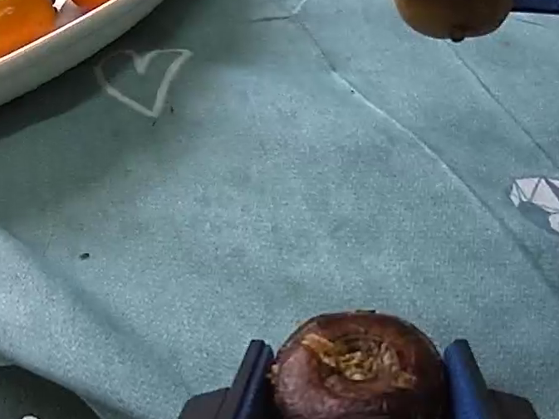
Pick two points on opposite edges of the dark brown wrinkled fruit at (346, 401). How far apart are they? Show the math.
True size ≈ 3.6 cm
Edges: (275, 407), (445, 395)
Size in pixels = √((445 − 275)² + (407 − 395)²) = 170 px
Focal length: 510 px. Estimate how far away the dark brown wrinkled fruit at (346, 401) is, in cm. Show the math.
Distance = focal length × true size / size in pixels = 510 × 3.6 / 170 = 10.8 cm
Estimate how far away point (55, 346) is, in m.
0.118
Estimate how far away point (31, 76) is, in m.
0.154
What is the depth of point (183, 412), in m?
0.091
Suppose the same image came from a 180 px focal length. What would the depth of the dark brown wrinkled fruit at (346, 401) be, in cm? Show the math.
Distance = focal length × true size / size in pixels = 180 × 3.6 / 170 = 3.8 cm
